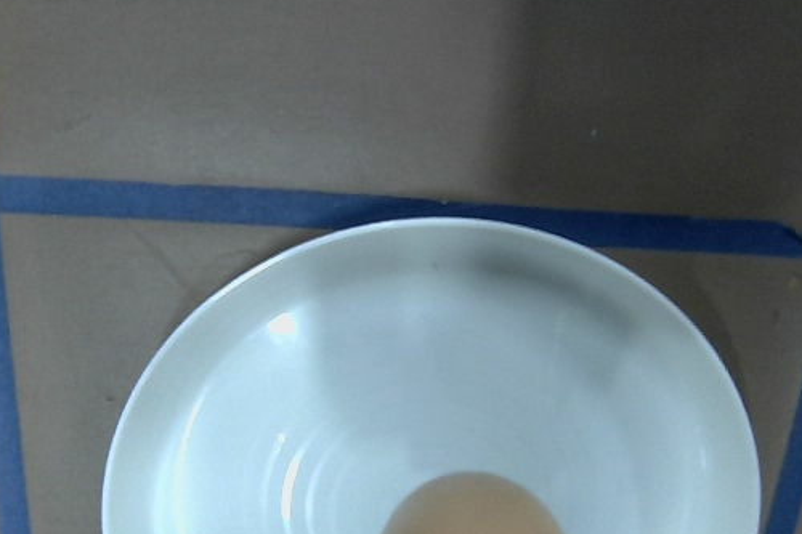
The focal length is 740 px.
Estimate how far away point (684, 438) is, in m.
0.20
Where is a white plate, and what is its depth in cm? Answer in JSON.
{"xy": [388, 356], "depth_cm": 19.9}
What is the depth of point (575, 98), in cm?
18.2
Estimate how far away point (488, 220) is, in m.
0.19
